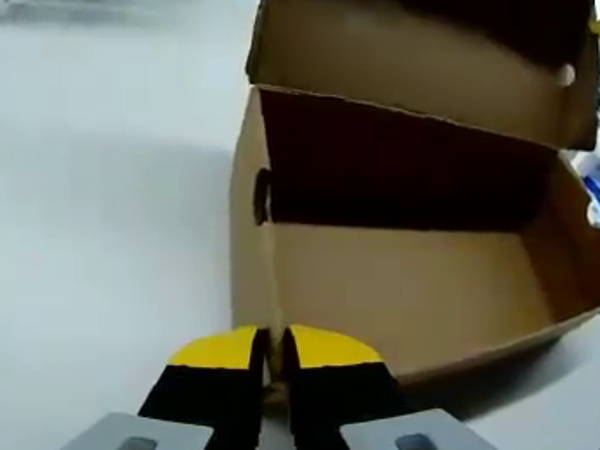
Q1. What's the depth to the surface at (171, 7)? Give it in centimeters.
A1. Approx. 40.8 centimeters.

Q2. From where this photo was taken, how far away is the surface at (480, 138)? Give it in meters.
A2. Approx. 0.243 meters.

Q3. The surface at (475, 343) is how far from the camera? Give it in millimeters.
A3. Approx. 232 millimeters.

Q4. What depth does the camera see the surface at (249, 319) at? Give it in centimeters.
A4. Approx. 15.1 centimeters.

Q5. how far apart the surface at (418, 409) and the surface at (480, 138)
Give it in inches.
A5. Approx. 7.6 inches.

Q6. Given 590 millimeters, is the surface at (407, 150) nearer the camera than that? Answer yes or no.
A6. Yes.

